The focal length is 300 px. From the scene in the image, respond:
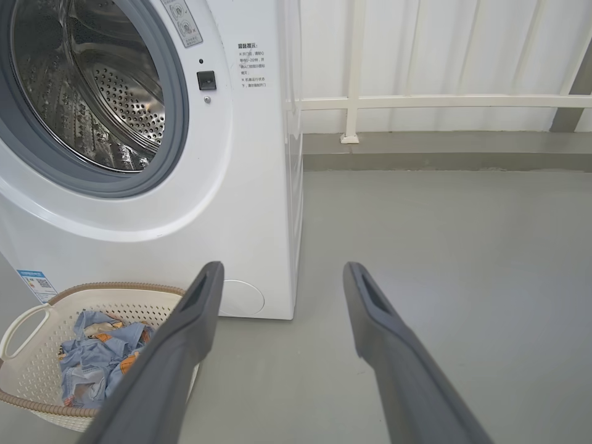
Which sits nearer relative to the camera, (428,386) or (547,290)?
(428,386)

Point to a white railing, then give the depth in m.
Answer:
(465, 102), 1.123 m

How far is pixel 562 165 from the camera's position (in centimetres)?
110.2

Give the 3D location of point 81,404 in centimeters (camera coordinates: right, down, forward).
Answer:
(-32.0, 27.2, 42.5)

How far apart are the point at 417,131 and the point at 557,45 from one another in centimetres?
50.2

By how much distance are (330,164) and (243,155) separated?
79.6 cm

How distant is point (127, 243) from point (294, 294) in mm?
304

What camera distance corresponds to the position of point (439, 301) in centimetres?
64.1

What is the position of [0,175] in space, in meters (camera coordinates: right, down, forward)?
(-0.476, -0.075, 0.445)

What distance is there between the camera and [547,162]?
1105mm

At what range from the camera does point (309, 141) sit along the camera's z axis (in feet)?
4.01

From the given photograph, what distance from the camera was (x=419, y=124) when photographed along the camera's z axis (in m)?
1.26

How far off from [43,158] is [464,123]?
1.36m

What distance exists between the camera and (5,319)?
0.61 meters

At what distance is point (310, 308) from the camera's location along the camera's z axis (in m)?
0.63

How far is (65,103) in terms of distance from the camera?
1.891ft

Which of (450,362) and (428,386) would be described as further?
(450,362)

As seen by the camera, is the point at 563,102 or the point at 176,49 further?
the point at 563,102
